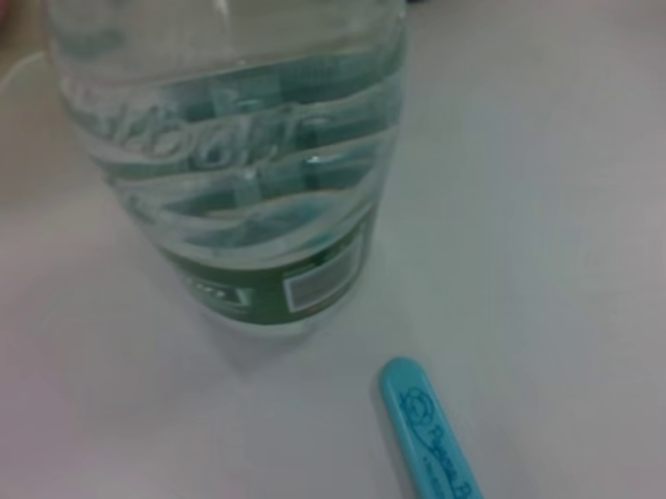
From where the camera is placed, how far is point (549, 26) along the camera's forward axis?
0.793 feet

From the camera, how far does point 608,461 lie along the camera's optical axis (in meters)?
0.191

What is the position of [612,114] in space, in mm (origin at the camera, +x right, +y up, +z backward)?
(103, 49, -230)

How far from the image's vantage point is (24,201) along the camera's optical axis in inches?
8.56

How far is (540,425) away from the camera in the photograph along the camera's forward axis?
0.638 feet

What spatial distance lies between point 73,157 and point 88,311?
0.056 meters

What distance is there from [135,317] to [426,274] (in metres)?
0.095

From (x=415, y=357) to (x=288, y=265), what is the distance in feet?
0.286

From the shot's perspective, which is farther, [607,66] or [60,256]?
[607,66]

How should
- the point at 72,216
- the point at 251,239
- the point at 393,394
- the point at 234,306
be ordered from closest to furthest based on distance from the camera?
the point at 251,239
the point at 234,306
the point at 393,394
the point at 72,216

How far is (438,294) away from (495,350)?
0.082 feet

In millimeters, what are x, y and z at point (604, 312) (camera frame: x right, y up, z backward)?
(90, -20, -206)

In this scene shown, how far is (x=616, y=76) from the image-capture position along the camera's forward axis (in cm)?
23.5

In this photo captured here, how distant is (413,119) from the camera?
229 millimetres

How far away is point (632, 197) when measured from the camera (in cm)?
21.9

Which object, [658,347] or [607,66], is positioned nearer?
[658,347]

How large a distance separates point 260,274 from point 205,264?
11mm

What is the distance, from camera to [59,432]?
0.193 m

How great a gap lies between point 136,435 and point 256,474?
38mm

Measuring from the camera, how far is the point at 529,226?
0.707 ft

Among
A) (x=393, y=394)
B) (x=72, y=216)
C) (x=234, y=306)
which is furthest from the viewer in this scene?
(x=72, y=216)

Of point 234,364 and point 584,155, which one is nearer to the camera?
point 234,364

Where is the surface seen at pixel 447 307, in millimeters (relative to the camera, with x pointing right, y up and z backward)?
(40, -18, -206)
